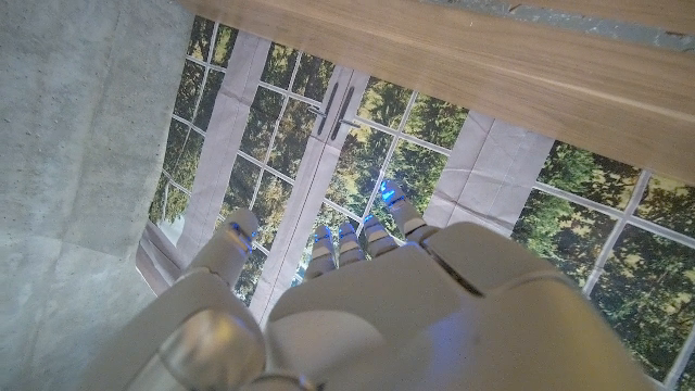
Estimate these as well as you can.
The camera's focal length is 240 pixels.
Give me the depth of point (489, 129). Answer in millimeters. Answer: 466
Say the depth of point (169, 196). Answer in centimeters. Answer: 88.4
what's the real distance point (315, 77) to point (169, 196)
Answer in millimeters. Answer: 672
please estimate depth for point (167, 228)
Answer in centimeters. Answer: 88.5
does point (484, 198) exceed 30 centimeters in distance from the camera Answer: Yep.
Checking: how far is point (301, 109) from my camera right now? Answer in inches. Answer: 25.4
